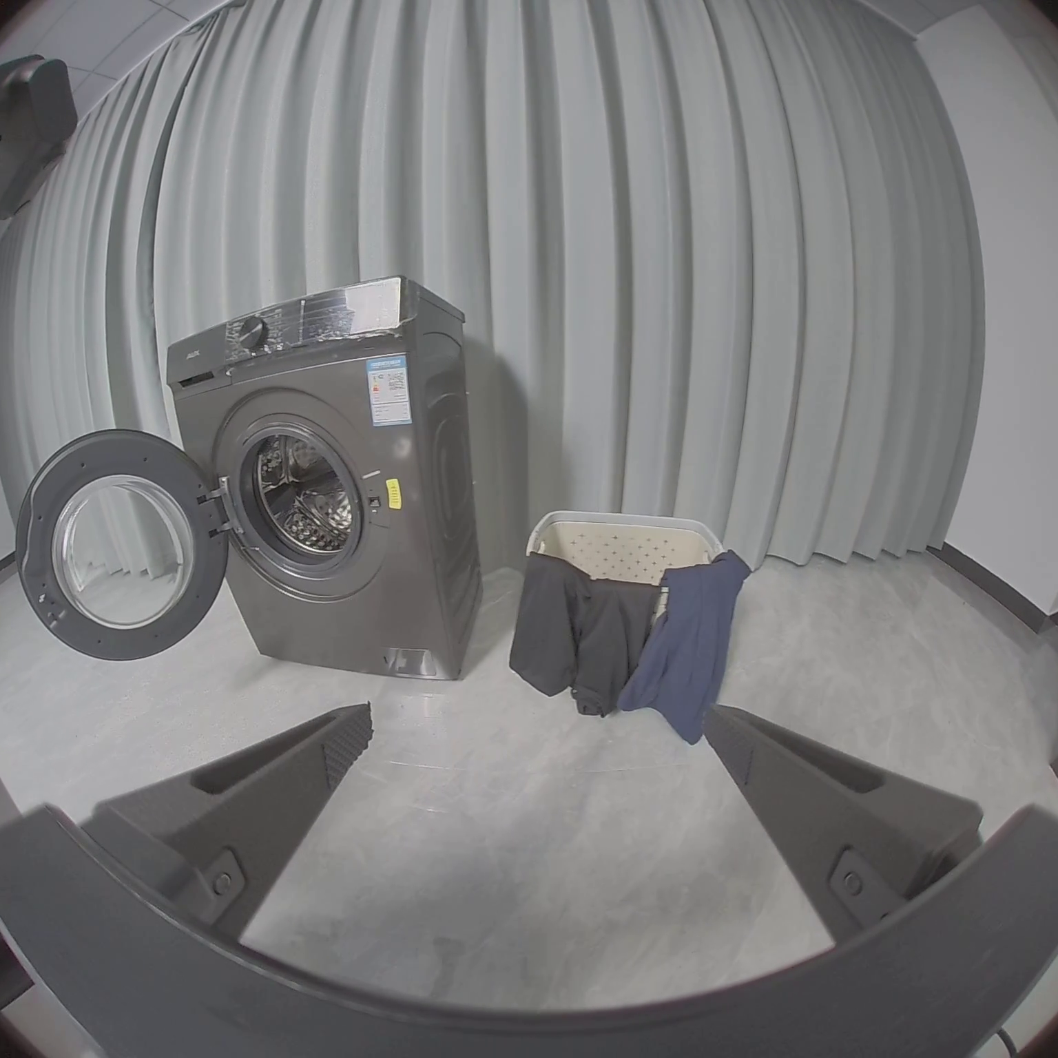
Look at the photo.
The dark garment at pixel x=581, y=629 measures 24 cm across.
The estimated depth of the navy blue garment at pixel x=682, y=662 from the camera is 60 cm.
